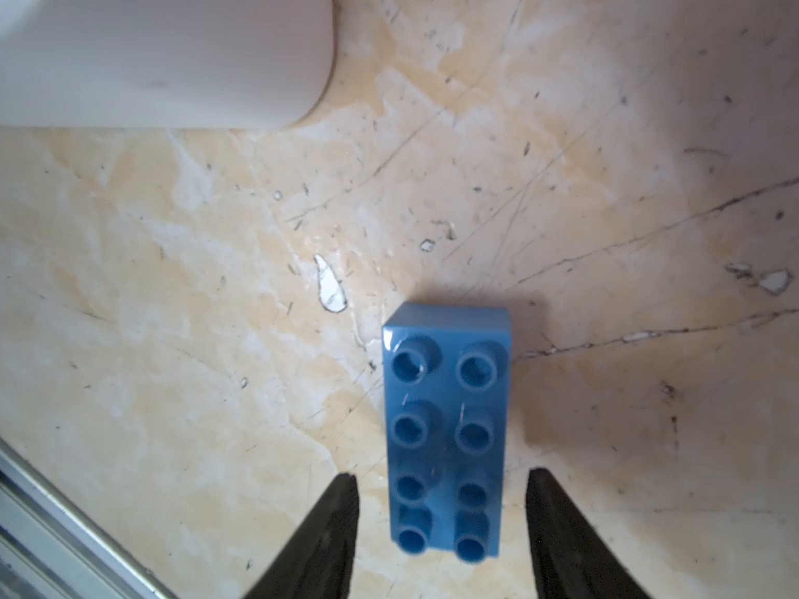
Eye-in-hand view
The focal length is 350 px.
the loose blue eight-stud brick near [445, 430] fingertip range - 22 mm.
